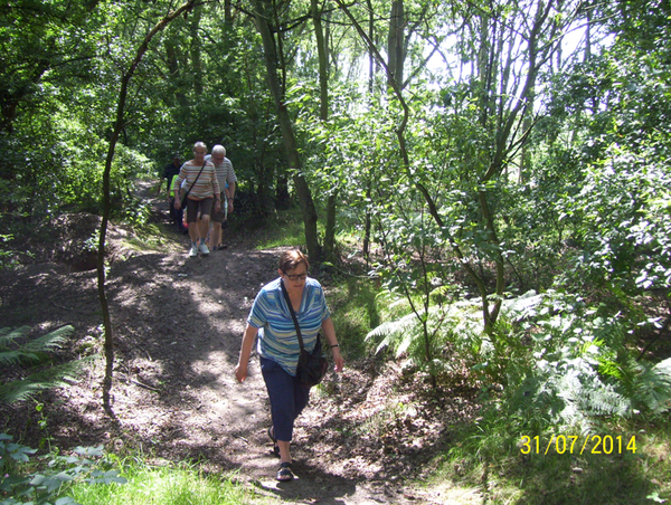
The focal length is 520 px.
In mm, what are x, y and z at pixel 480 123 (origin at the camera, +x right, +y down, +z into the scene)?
(1831, -1633, 6543)

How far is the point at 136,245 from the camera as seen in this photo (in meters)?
11.4

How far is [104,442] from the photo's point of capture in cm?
451

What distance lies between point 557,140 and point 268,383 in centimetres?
602

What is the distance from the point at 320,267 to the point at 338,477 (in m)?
4.82

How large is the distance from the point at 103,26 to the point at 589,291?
24.8 feet

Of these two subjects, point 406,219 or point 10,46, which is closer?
point 406,219

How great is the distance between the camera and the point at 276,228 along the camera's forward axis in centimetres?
1329

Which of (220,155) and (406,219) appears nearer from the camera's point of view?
(406,219)

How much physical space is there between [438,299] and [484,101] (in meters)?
2.74

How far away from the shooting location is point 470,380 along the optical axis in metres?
5.20

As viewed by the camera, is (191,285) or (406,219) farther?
(191,285)

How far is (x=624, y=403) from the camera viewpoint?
352 centimetres

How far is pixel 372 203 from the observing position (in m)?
5.17

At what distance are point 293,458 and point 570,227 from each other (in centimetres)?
452

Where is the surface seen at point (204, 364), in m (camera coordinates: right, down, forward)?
(-1.63, 1.39, 6.42)

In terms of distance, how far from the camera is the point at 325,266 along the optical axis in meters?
8.95

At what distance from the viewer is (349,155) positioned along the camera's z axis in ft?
17.5

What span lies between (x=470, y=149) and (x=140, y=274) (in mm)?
5673

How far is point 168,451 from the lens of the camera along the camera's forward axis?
15.3 feet

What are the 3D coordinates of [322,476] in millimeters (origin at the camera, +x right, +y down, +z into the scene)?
(-109, 1907, 4402)

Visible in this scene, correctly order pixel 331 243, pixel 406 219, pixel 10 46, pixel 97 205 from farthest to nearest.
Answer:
pixel 97 205 > pixel 331 243 > pixel 10 46 > pixel 406 219

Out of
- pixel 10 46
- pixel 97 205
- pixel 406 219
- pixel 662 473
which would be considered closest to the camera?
pixel 662 473
